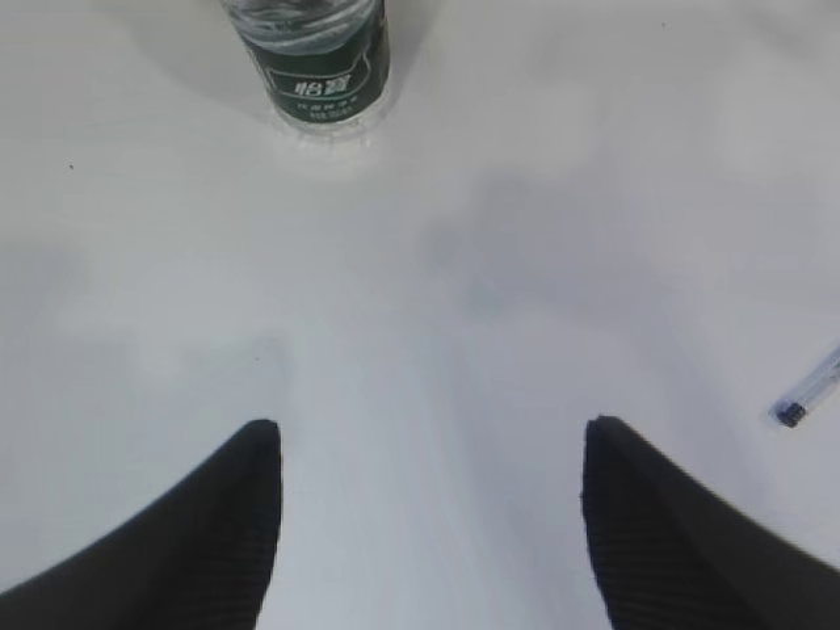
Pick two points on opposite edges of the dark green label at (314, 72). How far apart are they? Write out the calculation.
Physical span ≈ 5.5 cm
Edges: (267, 86), (388, 53)
Apparent span = √((388 − 267)² + (86 − 53)²) = 125 px
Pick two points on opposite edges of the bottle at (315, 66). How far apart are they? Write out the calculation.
Physical span ≈ 6.0 cm
Edges: (256, 66), (389, 66)
Apparent span = 389 − 256 = 133 px
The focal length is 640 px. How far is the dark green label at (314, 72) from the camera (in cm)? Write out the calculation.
Depth = focal length × physical span ÷ apparent span = 640 × 5.5 ÷ 125 = 28.2 cm
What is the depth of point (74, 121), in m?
0.328
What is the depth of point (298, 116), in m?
0.293
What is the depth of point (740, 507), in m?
0.281
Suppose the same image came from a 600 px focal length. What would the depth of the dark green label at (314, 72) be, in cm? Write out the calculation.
Depth = focal length × physical span ÷ apparent span = 600 × 5.5 ÷ 125 = 26.4 cm
